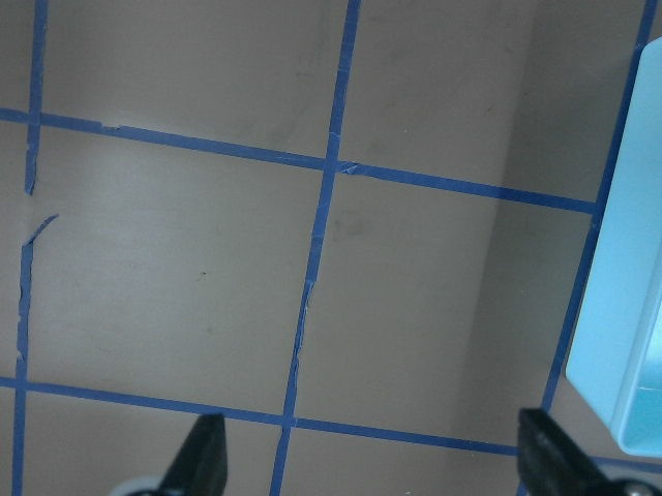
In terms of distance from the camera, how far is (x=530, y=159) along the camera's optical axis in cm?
40.8

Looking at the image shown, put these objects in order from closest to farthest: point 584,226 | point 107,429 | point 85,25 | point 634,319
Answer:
point 634,319
point 85,25
point 584,226
point 107,429

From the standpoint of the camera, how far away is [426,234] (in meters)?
0.419

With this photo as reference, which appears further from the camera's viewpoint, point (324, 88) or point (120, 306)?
point (120, 306)

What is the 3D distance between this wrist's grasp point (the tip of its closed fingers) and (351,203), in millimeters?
270

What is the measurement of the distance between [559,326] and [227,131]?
0.342 m

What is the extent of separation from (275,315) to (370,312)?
8.6 cm

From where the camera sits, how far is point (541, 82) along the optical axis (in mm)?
396

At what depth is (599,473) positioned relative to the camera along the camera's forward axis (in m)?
0.112

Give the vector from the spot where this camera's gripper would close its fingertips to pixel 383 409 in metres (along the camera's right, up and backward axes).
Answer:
(0.032, -0.096, -0.291)

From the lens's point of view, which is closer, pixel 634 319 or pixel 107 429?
pixel 634 319

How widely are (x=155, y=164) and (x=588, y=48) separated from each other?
1.217 feet

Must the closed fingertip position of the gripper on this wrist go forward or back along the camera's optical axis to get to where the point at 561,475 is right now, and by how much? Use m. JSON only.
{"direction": "back", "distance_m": 0.042}

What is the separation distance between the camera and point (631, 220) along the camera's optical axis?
0.373 metres

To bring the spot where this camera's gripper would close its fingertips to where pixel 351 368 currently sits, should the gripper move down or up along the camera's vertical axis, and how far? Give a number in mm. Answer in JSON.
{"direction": "down", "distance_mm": 54}

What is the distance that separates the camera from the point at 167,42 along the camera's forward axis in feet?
1.257

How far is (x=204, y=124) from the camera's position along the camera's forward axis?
0.396 metres

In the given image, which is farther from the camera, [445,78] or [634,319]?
[445,78]

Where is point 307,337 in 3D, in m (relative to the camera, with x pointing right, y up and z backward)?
(-0.027, -0.084, -0.435)

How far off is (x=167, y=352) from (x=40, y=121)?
0.224 metres

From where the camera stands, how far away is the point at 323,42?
38.6 cm

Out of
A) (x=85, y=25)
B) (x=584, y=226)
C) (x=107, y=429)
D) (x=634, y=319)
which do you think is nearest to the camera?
(x=634, y=319)

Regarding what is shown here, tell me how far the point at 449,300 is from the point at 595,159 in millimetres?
173

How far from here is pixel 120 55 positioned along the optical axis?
38.4cm

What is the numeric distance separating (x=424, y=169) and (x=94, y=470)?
0.420 metres

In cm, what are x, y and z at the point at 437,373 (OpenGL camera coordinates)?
(9.3, -12.0, -44.5)

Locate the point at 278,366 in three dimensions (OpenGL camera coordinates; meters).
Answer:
(-0.054, -0.112, -0.440)
